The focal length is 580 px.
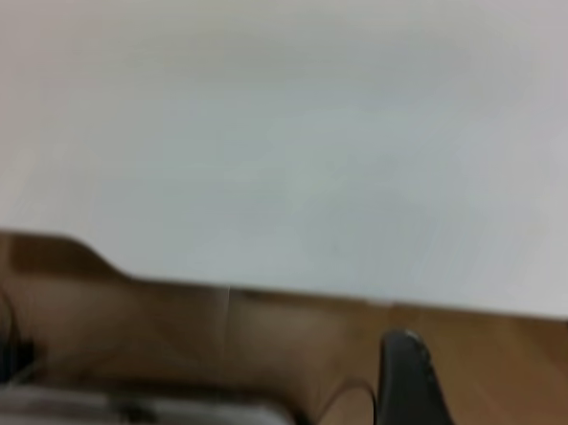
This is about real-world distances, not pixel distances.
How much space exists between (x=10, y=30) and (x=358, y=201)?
0.959ft

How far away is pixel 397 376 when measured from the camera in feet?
0.337

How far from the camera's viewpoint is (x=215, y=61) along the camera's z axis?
436mm

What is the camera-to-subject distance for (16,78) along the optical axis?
1.442ft

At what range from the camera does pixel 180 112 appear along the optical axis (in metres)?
0.433

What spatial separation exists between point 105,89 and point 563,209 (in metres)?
0.343

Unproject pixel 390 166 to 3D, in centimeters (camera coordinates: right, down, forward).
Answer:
(7.7, -3.4, 42.4)

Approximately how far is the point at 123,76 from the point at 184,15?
0.065 m

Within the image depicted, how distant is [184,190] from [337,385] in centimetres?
23.5

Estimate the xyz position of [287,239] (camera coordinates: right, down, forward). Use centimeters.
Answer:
(0.3, 2.0, 42.2)

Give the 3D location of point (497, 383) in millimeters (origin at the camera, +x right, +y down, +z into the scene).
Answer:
(190, 152, 525)

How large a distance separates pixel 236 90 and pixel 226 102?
1.2cm

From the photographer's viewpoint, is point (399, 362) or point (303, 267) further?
point (303, 267)

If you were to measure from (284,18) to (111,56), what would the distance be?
0.132 meters

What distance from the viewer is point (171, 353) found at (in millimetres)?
536

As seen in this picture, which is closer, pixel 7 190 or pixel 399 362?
pixel 399 362

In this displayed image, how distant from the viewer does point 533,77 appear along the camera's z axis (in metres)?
0.426

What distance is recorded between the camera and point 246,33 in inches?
17.18

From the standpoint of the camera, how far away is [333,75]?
0.432 m

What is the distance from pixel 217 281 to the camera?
421mm
